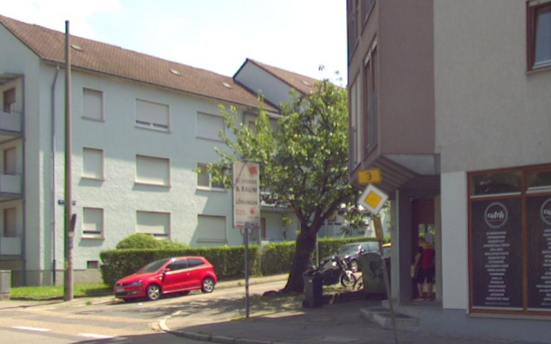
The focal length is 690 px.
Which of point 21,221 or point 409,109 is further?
point 21,221

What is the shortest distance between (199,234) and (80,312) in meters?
16.4

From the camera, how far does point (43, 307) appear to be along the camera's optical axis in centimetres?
2452

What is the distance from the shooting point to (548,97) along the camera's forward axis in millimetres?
11696

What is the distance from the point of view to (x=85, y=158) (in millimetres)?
33520

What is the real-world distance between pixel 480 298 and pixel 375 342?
2155 mm

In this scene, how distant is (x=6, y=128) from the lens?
32402 mm

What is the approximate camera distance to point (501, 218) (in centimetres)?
1215

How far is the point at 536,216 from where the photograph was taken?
1171cm

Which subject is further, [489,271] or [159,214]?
[159,214]

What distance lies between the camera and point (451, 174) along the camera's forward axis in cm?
1286

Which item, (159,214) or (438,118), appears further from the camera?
(159,214)

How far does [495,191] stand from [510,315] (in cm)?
278

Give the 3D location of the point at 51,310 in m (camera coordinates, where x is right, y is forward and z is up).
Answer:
(-7.36, 23.00, -4.48)

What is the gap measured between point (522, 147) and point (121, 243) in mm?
22828

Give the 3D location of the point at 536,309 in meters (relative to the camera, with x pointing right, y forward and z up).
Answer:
(4.54, 11.48, -2.31)

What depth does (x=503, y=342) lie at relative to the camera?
11.3m

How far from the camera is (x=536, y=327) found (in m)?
11.4

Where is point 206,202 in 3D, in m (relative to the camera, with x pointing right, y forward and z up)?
(-3.69, 38.21, -1.67)

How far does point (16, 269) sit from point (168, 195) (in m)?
8.16

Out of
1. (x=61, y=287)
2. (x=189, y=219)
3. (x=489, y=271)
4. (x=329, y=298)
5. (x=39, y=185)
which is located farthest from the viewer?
(x=189, y=219)

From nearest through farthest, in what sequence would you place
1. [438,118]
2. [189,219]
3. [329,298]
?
[438,118]
[329,298]
[189,219]

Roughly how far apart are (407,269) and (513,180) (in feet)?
10.5
